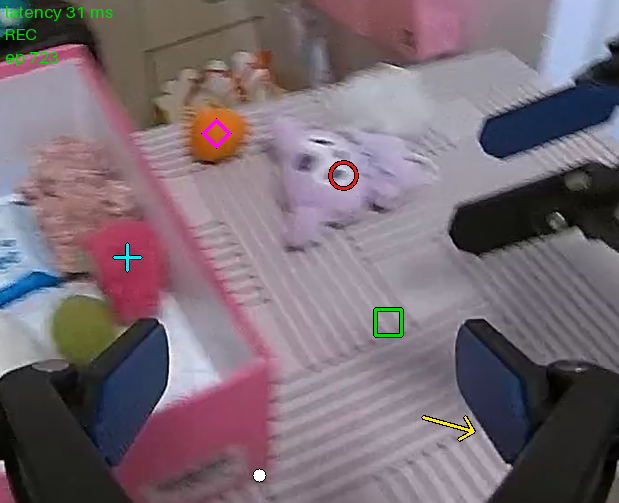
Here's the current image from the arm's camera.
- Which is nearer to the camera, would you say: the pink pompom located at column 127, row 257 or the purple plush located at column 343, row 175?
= pink pompom
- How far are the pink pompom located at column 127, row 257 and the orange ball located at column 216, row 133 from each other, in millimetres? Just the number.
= 151
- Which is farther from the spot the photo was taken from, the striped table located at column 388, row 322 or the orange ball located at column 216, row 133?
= orange ball
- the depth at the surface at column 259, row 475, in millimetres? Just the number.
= 342
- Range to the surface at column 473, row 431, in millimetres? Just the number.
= 369
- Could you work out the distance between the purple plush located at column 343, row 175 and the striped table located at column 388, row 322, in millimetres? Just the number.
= 106
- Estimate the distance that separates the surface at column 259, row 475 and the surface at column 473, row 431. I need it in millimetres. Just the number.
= 121
